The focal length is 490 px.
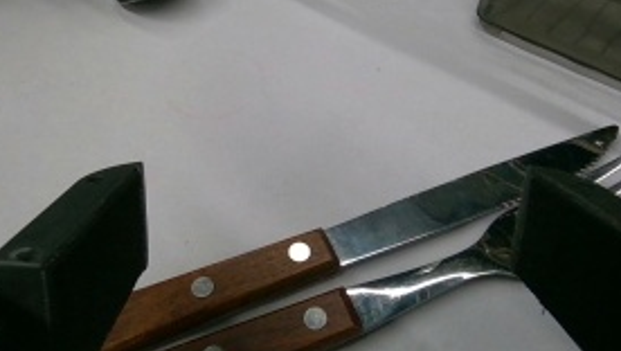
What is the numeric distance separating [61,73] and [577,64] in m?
0.20

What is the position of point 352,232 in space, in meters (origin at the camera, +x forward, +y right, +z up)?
(0.144, 0.012, -0.016)

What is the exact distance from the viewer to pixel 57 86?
19.1cm

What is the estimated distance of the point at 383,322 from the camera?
0.13m

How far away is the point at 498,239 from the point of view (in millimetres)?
143

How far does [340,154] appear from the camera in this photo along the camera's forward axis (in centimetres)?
16.6

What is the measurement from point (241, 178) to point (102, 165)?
50 mm

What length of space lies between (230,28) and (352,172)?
94mm

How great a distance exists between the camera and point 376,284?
13.5cm

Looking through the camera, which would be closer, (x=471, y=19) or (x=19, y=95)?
(x=19, y=95)

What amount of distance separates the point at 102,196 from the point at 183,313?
57mm

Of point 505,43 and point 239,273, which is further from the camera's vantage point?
point 505,43

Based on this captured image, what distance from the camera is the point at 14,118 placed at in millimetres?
181

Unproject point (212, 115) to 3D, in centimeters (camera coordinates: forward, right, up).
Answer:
(17.9, -3.6, 2.2)

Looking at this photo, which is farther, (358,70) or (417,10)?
(417,10)

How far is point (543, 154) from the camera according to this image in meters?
0.16

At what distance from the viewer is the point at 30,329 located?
0.06 m

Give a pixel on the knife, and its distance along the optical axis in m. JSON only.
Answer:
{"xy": [390, 230], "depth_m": 0.145}
